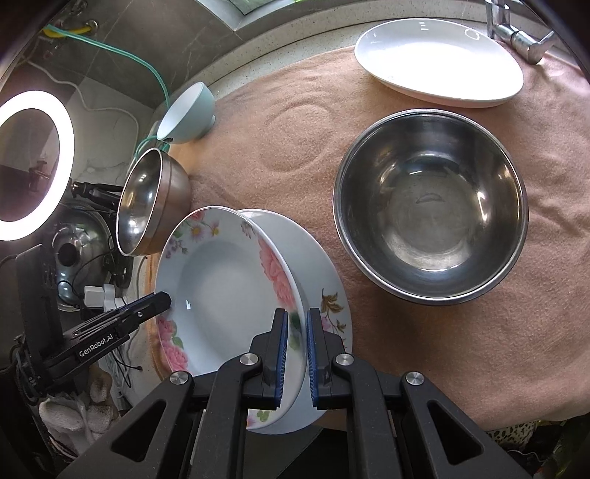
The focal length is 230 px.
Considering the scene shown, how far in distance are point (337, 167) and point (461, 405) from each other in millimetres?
217

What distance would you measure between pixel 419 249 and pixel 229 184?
0.20 meters

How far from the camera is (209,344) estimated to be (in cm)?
19.5

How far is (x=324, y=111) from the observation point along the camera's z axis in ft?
0.65

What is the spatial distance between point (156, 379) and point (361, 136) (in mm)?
501

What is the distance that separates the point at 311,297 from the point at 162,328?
0.526ft

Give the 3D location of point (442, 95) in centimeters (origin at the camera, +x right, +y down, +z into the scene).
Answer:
(10.9, -12.0, 11.1)

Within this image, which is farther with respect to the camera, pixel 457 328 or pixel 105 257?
pixel 105 257

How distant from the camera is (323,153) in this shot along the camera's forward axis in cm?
19.0

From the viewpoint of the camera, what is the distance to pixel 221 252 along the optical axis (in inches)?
7.13

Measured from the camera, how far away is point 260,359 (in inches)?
3.16

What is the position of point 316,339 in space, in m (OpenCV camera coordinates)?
(0.009, 0.036, 0.093)

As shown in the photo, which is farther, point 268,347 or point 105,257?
point 105,257

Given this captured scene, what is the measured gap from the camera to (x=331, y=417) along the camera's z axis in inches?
6.16

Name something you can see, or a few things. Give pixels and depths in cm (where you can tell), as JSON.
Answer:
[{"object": "ring light", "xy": [22, 165]}, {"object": "smaller steel bowl", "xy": [429, 206], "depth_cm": 13.0}, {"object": "plain white plate", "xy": [438, 70]}]

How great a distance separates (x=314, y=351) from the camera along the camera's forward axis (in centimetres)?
8.7

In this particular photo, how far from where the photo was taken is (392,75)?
16.3 centimetres

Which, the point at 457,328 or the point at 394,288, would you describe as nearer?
the point at 394,288
